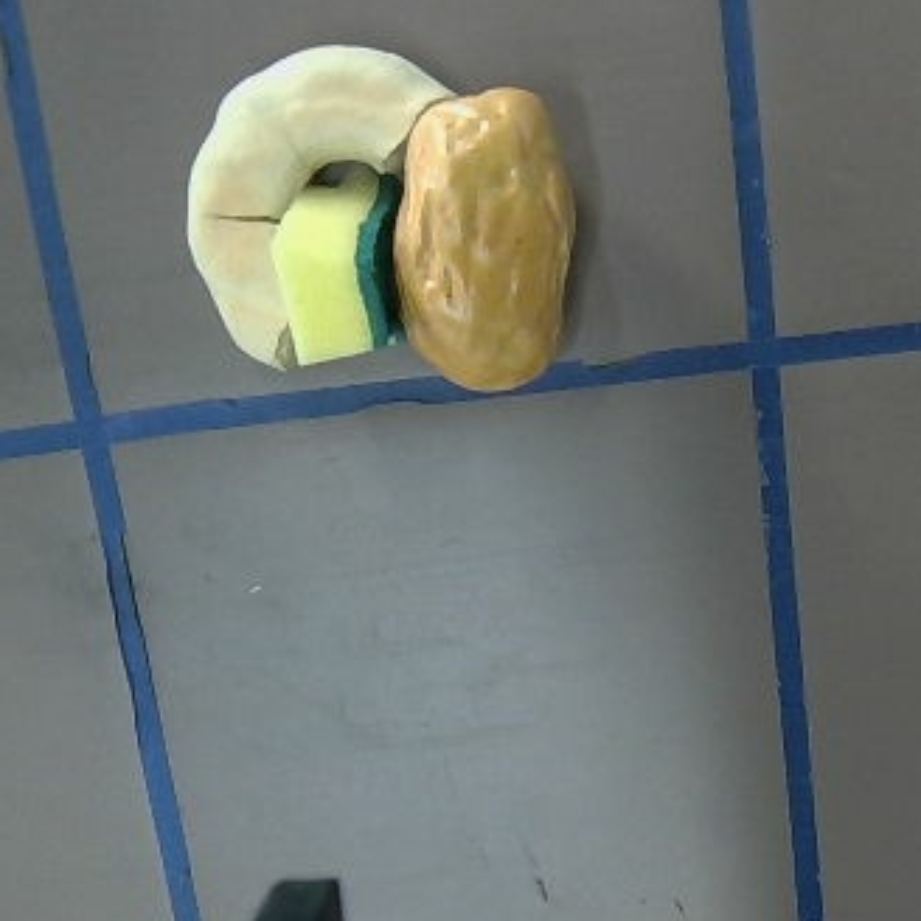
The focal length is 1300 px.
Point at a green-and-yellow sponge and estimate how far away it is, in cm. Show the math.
Location: (332, 237)
Opposite edges: (276, 265), (391, 265)
Size in the image = 391 - 276 = 115 px
True size: about 3.4 cm
Depth = focal length * true size / size in the image = 1300 * 3.4 / 115 = 38.4 cm
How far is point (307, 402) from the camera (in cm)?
44.9
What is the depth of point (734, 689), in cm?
47.2
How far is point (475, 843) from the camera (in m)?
0.479
